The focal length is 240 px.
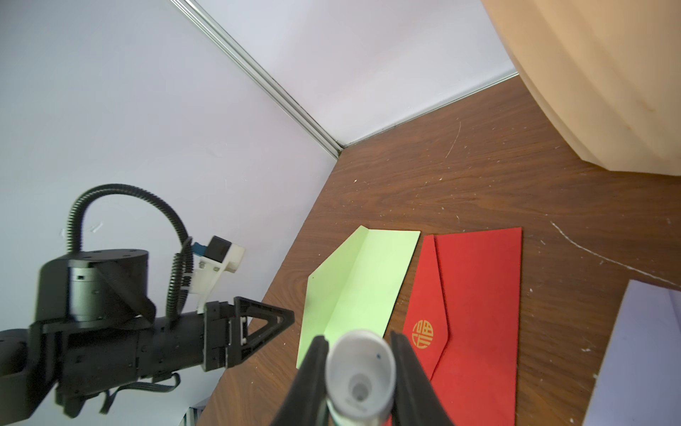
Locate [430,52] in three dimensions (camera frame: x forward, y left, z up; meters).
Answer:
(0.422, -0.144, 0.272)

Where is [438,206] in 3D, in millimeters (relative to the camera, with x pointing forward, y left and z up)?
(354, -133, 12)

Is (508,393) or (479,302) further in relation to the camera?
(479,302)

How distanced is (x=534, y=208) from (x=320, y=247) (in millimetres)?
410

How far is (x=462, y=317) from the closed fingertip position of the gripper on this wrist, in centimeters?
19.3

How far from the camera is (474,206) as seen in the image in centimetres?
31.0

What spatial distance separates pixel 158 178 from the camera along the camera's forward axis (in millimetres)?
531

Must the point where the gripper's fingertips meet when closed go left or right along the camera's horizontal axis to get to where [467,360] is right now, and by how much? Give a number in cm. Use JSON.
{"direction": "right", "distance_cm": 10.7}

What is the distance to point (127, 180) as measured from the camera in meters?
0.50

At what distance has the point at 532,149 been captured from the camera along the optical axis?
0.29 metres

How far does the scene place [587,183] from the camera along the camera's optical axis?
225mm

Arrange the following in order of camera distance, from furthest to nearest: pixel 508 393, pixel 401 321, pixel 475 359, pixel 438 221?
pixel 438 221 > pixel 401 321 > pixel 475 359 > pixel 508 393

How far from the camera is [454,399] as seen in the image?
0.682ft

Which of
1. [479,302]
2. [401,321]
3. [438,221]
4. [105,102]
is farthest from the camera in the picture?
[105,102]

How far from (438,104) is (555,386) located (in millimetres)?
475

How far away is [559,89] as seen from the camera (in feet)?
0.55

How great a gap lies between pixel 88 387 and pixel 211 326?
0.292ft

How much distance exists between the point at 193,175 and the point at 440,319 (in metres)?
0.61

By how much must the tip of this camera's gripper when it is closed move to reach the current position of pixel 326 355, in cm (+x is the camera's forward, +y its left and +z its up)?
(-1.8, 0.9, 0.7)

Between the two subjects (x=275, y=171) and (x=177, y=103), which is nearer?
(x=177, y=103)

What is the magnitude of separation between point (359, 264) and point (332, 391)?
0.35 metres

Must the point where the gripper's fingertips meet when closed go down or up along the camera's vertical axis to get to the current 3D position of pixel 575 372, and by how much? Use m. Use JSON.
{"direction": "down", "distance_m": 0.055}

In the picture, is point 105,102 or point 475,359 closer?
point 475,359

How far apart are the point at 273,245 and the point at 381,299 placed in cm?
43.4

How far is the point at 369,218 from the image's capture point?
472 mm

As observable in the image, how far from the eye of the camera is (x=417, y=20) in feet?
1.28

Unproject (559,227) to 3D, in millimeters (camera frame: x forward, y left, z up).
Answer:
(227, -203, -11)
